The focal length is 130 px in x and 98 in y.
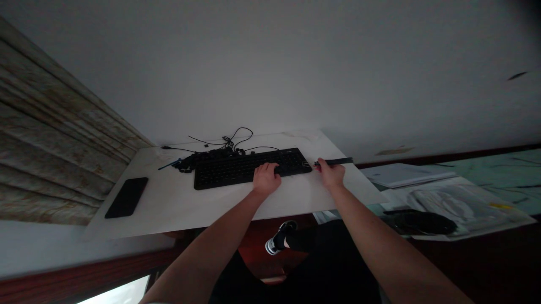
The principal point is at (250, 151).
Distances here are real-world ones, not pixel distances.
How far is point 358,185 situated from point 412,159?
87.1 cm

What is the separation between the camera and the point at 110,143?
1.530ft

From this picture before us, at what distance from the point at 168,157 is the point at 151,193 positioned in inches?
7.39

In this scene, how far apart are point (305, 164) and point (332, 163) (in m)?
0.091

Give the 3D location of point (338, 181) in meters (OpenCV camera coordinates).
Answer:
(0.253, 0.113, 0.378)

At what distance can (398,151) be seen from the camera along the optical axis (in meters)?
0.917

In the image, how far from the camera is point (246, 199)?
1.174 ft

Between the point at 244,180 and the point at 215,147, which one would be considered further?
the point at 215,147

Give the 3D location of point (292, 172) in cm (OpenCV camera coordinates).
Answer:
(14.8, 9.4, 45.8)

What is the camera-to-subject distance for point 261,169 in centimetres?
42.5

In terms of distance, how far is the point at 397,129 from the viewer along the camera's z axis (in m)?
0.907

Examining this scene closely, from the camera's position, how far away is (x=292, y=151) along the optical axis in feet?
1.739

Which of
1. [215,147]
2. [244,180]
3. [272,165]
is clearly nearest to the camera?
[272,165]

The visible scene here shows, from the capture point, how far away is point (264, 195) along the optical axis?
1.217ft

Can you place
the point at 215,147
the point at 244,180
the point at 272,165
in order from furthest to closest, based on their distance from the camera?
the point at 215,147 → the point at 244,180 → the point at 272,165

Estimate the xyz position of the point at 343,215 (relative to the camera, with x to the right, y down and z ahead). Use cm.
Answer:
(23.2, 21.2, 32.8)

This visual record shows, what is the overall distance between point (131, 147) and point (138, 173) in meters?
0.167

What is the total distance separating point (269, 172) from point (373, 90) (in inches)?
40.02

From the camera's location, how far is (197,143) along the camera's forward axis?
0.615 meters

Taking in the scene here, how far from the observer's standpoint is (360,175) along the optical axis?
0.453m

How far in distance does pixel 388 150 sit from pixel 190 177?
1.262 meters

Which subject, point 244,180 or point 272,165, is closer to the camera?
point 272,165
